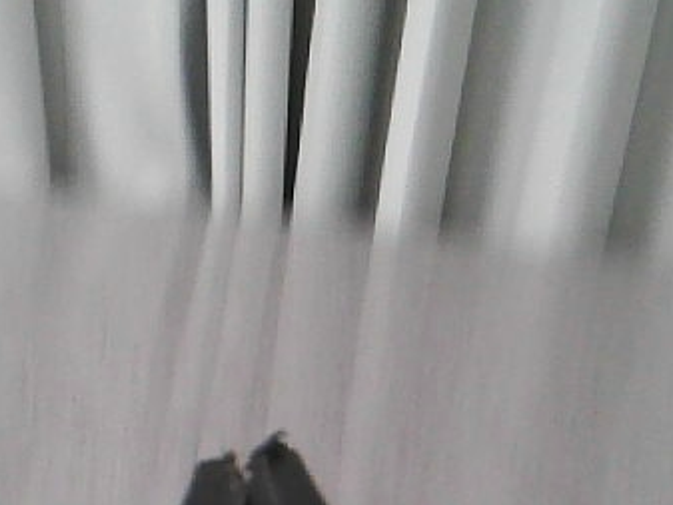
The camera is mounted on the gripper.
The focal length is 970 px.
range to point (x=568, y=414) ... 429 millimetres.
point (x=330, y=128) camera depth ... 669 millimetres.
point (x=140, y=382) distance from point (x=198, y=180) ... 317 millimetres.
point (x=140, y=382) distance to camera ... 401 millimetres.
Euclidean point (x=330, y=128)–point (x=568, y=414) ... 303 millimetres.
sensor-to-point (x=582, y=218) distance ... 696 millimetres.
